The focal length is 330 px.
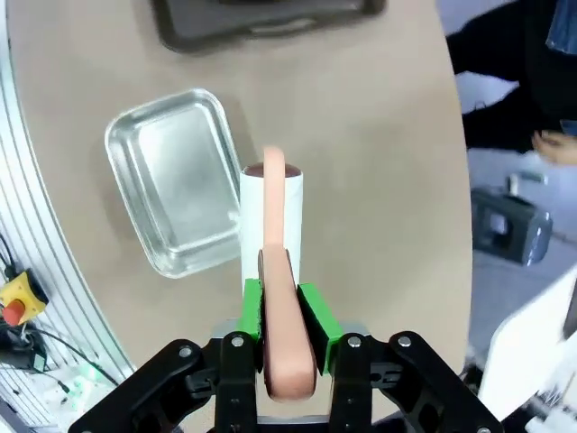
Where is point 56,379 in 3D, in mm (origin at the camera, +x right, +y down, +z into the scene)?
(-483, 326, 498)

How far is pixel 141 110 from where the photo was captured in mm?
292

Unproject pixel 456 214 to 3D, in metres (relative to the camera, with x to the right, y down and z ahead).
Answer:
(0.275, -0.013, 0.492)

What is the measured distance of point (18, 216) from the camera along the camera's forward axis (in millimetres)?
448

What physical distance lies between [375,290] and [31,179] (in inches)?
24.01

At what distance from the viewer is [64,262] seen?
0.49 m

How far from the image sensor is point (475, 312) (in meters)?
1.71

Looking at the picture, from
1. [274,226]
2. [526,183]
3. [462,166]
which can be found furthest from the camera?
[526,183]

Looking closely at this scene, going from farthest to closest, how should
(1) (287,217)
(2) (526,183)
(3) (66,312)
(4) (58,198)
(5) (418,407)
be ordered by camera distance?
(2) (526,183) → (3) (66,312) → (4) (58,198) → (1) (287,217) → (5) (418,407)

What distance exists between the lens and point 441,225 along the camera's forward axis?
19.24 inches

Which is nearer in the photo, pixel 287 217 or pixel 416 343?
pixel 416 343

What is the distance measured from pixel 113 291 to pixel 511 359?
37.94 inches

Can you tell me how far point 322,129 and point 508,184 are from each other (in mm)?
1658

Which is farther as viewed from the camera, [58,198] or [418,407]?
[58,198]

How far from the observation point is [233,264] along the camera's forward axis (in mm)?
419

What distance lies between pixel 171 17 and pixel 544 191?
7.162 feet

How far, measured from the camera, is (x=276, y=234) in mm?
182

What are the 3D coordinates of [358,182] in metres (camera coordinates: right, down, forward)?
(0.092, -0.053, 0.432)

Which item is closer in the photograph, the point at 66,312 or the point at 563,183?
the point at 66,312

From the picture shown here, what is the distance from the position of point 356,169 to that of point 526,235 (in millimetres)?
1278

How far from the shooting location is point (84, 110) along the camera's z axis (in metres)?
0.32

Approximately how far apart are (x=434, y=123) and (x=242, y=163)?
0.930 feet

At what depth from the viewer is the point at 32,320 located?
498mm
